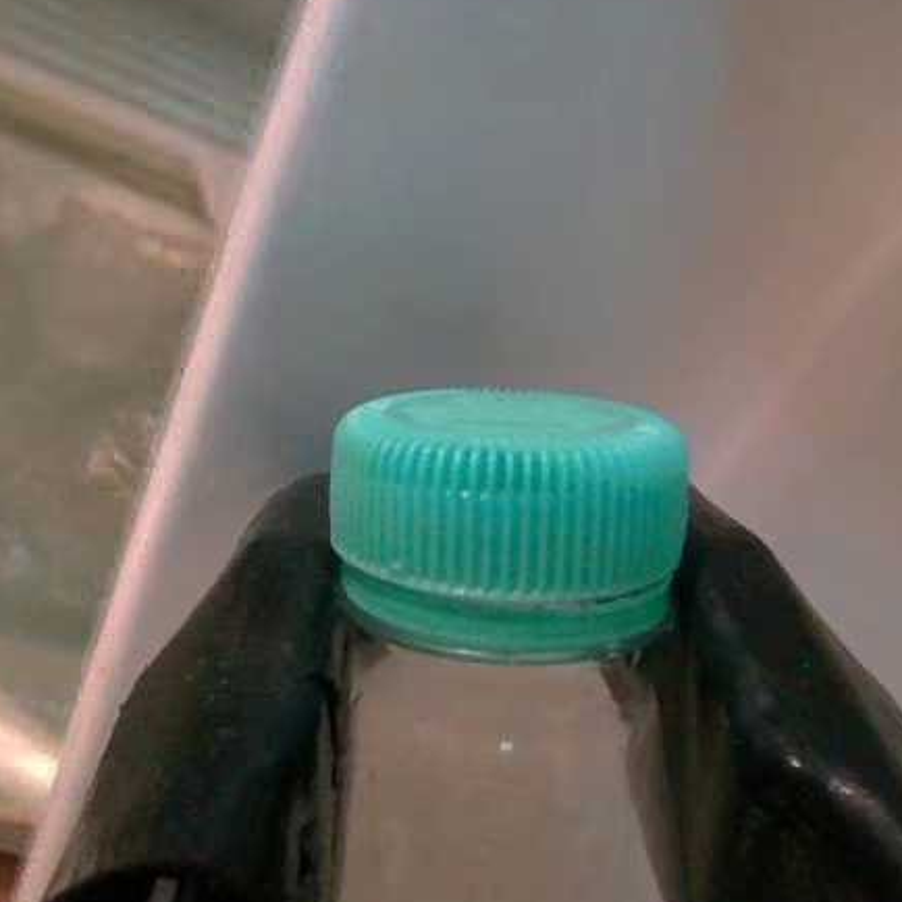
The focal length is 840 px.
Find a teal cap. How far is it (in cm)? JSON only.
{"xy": [508, 524], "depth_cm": 6.4}
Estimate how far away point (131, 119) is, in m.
0.260
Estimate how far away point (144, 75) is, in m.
0.252
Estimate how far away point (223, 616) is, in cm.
6.6
